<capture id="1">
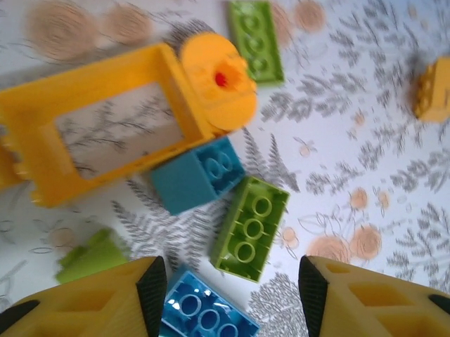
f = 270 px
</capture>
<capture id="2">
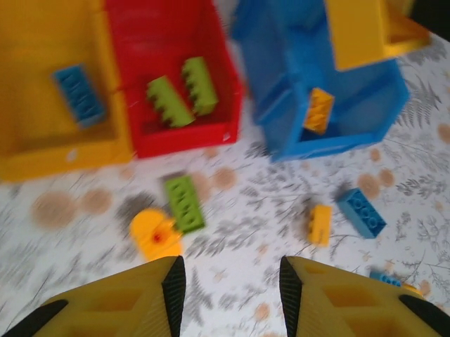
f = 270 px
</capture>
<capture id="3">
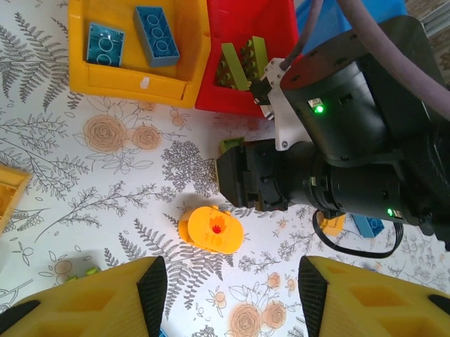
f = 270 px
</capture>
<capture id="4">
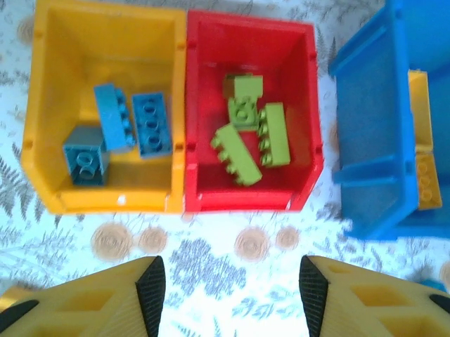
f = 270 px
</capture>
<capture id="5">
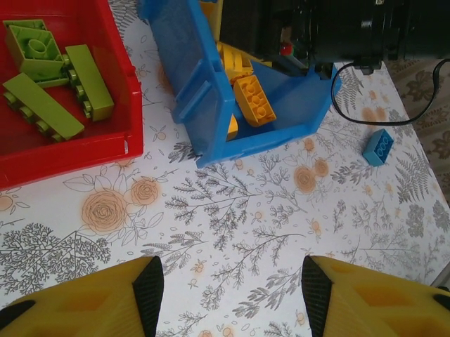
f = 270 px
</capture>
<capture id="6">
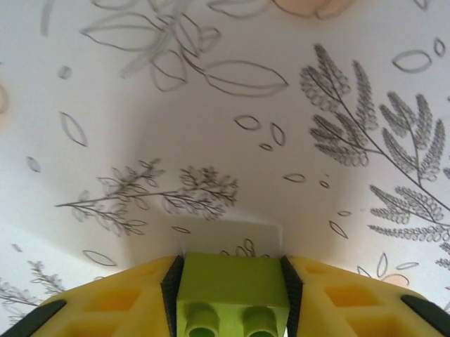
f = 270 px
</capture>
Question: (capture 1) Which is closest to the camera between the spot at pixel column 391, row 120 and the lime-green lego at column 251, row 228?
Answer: lime-green lego at column 251, row 228

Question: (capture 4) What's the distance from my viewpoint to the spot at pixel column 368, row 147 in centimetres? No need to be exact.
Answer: 27

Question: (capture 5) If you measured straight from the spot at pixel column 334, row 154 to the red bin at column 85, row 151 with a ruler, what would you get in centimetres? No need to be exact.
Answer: 35

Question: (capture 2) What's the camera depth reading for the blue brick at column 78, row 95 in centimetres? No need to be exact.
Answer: 30

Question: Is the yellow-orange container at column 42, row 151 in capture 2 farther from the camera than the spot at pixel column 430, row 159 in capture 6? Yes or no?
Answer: yes

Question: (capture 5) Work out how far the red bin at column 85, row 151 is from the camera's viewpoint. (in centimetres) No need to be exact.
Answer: 23

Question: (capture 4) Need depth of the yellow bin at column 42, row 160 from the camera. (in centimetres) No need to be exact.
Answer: 22

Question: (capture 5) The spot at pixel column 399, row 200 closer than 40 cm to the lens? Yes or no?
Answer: no

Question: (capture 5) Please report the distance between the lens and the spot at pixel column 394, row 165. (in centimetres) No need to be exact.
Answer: 50

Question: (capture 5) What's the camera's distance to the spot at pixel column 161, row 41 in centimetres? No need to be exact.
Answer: 31

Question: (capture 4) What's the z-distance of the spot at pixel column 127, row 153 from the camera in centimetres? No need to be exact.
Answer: 29

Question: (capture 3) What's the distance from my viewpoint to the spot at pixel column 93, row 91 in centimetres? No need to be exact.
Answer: 25

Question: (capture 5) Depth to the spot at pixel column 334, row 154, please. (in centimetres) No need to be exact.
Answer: 43

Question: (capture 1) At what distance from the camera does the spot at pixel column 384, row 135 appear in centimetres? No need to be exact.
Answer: 25

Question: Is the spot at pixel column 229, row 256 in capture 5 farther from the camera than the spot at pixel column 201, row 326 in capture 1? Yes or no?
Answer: yes

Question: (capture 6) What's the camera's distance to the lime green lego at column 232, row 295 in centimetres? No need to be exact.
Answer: 8

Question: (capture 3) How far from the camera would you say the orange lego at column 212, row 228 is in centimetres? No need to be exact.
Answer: 28

